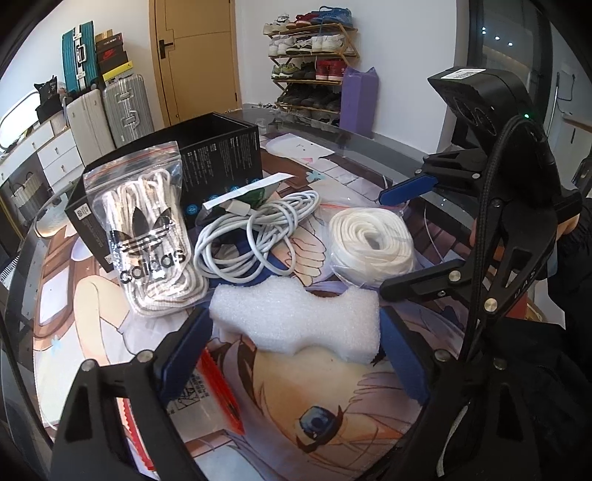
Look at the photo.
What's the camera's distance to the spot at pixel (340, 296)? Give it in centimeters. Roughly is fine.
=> Roughly 12 cm.
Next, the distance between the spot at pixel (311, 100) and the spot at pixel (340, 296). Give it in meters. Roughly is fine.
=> Roughly 1.69 m in a straight line.
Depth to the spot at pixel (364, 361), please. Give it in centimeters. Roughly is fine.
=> The camera is 10 cm from the spot at pixel (364, 361).
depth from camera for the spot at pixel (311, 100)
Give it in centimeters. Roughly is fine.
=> Somewhere near 141 cm.
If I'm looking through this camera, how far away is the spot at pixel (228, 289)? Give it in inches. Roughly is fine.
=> It's about 5 in away.
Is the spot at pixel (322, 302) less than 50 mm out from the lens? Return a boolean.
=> False
